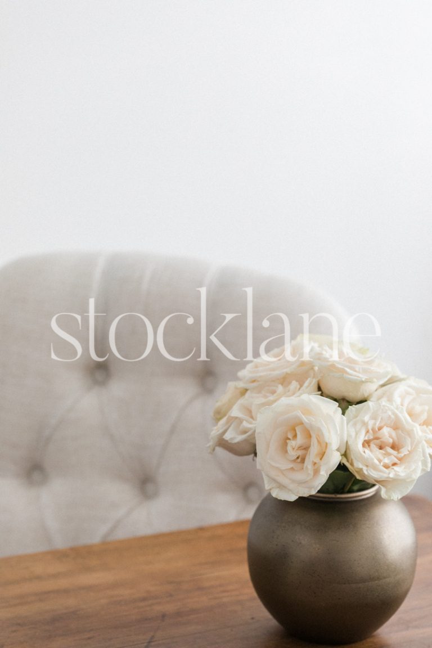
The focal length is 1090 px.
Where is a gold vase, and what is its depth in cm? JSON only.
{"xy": [332, 563], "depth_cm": 95.6}
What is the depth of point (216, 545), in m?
1.28
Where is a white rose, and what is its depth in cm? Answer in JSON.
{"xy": [248, 413], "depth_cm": 98.9}
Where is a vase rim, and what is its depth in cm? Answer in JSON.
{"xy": [345, 495], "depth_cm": 97.1}
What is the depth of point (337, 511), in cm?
97.4
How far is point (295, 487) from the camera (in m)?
0.91
